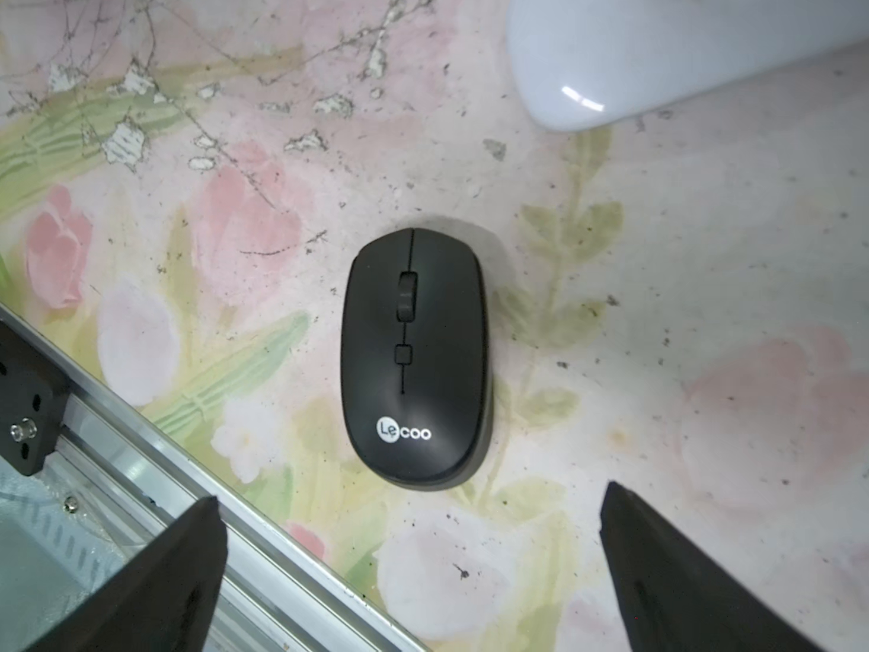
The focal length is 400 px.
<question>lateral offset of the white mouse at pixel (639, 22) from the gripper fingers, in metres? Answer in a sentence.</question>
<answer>Taken left-right from the claw, the white mouse at pixel (639, 22) is located 0.063 m to the right.</answer>
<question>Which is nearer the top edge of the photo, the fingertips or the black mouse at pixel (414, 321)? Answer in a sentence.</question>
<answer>The black mouse at pixel (414, 321) is nearer the top of the photo than the fingertips.</answer>
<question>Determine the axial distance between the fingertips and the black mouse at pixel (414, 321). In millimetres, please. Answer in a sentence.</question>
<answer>Looking down the gripper's axis, the fingertips are behind the black mouse at pixel (414, 321) by 64 mm.</answer>
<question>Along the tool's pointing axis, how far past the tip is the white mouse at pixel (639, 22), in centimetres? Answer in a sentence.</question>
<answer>Looking down the gripper's axis, the fingertips are behind the white mouse at pixel (639, 22) by 6.9 cm.</answer>
